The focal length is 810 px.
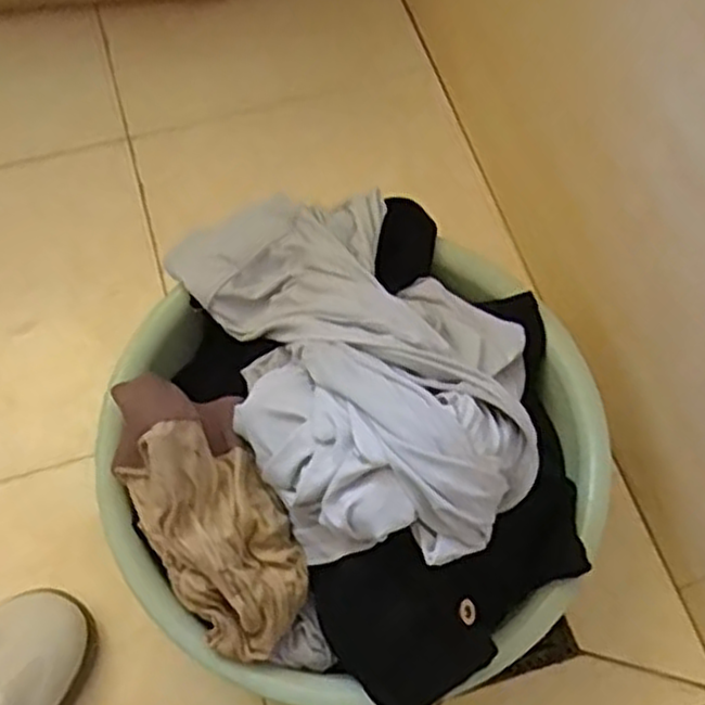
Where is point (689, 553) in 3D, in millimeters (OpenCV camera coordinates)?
(228, 136, 541)

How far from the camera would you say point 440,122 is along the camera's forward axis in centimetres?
76.4

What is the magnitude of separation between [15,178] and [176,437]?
1.423ft

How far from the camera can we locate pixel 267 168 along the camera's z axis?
0.75 meters

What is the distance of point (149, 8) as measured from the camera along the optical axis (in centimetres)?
82.4

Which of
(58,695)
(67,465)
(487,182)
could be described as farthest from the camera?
(487,182)

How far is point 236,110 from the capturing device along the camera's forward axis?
0.77m

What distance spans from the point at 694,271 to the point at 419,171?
0.35 m

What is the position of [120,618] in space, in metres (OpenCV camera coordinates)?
(-0.166, 0.190, 0.571)

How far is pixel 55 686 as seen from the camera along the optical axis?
0.51 metres

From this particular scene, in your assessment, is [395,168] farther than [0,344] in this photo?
Yes

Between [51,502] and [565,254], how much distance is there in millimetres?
434

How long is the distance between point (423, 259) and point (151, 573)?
267 mm

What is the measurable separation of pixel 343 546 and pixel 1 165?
1.764 feet

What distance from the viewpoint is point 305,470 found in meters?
0.41

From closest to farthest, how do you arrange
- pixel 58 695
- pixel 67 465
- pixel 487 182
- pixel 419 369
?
pixel 419 369
pixel 58 695
pixel 67 465
pixel 487 182

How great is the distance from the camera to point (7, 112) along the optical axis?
30.33 inches

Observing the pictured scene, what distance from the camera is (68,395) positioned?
63.6 cm

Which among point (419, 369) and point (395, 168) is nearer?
point (419, 369)

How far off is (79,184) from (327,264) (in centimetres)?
32.0

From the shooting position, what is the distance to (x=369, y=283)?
0.50 m

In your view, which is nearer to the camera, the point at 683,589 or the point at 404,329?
the point at 404,329

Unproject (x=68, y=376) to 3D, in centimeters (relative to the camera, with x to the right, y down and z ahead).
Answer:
(-22.6, 1.9, 64.1)
